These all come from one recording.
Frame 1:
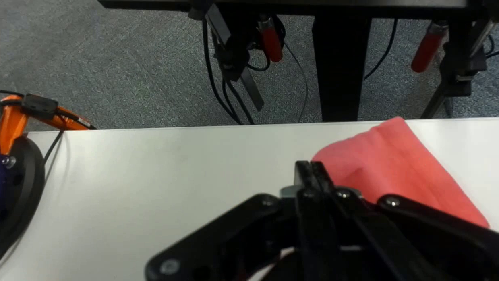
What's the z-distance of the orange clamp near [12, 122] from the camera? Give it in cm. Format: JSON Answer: {"answer_cm": 37.7}
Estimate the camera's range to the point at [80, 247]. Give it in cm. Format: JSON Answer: {"answer_cm": 31.7}
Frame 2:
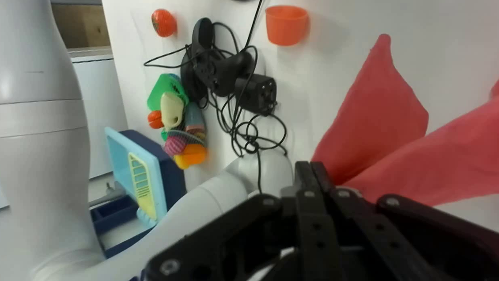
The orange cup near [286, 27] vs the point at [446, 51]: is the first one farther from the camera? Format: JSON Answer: {"answer": true}
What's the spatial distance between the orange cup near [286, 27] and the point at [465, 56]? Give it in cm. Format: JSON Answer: {"answer_cm": 20.9}
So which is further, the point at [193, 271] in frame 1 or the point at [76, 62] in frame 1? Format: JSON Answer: {"answer": "point at [76, 62] in frame 1"}
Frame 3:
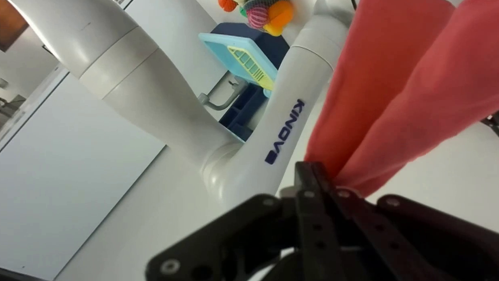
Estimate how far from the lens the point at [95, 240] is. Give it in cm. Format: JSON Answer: {"answer_cm": 157.6}
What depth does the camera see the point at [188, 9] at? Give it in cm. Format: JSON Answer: {"answer_cm": 140.5}
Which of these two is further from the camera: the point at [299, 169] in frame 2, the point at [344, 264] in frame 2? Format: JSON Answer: {"answer": "point at [299, 169] in frame 2"}
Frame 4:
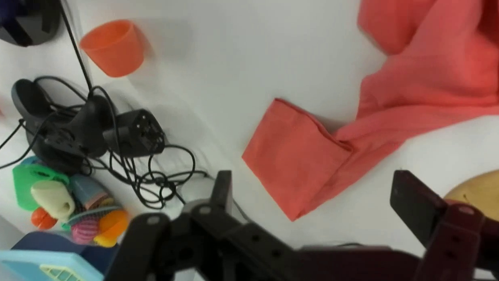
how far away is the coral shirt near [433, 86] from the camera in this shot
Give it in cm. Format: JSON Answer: {"answer_cm": 22.1}
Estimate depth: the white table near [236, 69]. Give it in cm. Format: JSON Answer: {"answer_cm": 33.0}
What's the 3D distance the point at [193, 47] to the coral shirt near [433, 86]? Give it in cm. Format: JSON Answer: {"answer_cm": 23.6}
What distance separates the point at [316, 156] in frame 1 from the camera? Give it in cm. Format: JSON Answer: {"answer_cm": 25.0}
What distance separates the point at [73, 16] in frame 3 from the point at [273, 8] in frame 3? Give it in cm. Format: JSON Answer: {"answer_cm": 44.3}
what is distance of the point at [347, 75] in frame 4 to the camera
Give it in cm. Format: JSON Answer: {"answer_cm": 29.4}
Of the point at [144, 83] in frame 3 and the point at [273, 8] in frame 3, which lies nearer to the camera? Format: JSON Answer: {"answer": "point at [144, 83] in frame 3"}
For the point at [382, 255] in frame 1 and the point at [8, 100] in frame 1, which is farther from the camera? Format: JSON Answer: {"answer": "point at [8, 100] in frame 1"}
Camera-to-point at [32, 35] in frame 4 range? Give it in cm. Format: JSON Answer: {"answer_cm": 37.3}
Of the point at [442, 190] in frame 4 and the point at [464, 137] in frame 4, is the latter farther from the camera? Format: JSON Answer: {"answer": false}
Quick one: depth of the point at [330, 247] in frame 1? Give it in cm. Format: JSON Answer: {"answer_cm": 8.7}
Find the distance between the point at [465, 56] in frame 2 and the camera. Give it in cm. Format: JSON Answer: {"answer_cm": 29.1}
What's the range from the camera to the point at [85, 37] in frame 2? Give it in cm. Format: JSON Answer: {"answer_cm": 236.3}
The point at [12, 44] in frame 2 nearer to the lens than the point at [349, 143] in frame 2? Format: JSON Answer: {"answer": false}
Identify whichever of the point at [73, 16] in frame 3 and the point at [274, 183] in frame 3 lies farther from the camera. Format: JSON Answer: {"answer": "point at [274, 183] in frame 3"}
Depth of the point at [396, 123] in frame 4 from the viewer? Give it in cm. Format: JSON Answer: {"answer_cm": 26.3}
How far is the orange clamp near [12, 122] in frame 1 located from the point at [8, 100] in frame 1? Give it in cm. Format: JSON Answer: {"answer_cm": 2.9}
